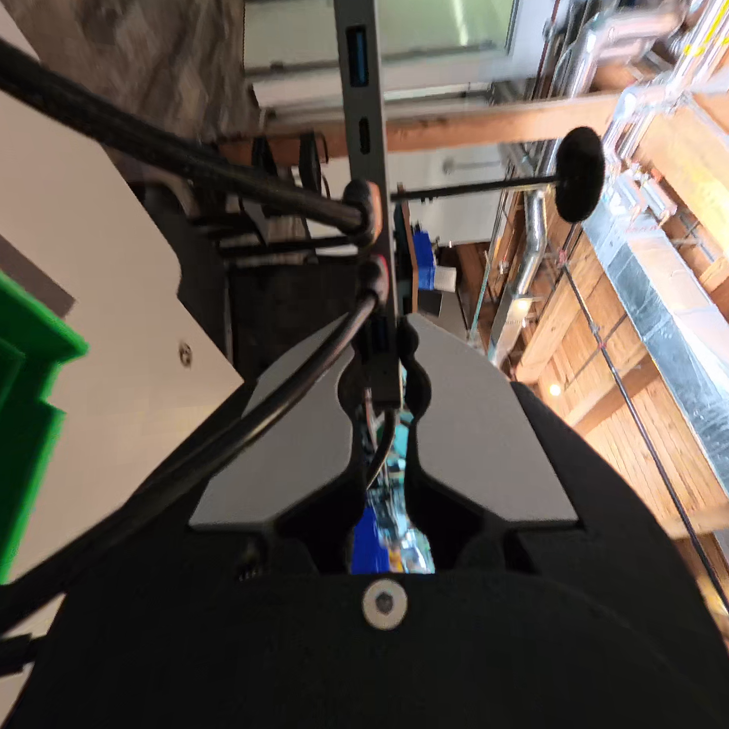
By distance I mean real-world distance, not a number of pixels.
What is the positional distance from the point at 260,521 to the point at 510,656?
0.041 m

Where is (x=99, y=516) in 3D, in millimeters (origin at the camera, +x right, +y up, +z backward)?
(-215, -123, -339)

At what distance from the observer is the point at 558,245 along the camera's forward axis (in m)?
4.163

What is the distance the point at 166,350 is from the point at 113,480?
0.158 m

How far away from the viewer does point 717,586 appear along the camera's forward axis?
2343mm

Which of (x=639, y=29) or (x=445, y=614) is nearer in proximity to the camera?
(x=445, y=614)

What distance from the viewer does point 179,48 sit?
212.7 cm

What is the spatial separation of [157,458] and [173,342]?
0.457ft

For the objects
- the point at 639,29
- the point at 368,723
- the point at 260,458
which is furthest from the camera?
the point at 639,29

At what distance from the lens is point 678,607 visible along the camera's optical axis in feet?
0.173

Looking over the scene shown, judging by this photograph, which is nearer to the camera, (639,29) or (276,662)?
(276,662)

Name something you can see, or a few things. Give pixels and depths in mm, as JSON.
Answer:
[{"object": "grey hub", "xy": [363, 90], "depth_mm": 93}]

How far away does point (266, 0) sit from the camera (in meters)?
3.548

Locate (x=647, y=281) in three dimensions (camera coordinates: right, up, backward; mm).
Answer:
(1734, 510, -2180)

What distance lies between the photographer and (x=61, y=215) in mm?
318

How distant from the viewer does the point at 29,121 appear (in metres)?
0.293

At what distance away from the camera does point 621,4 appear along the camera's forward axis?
249.5 centimetres

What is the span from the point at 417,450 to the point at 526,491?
0.070 feet
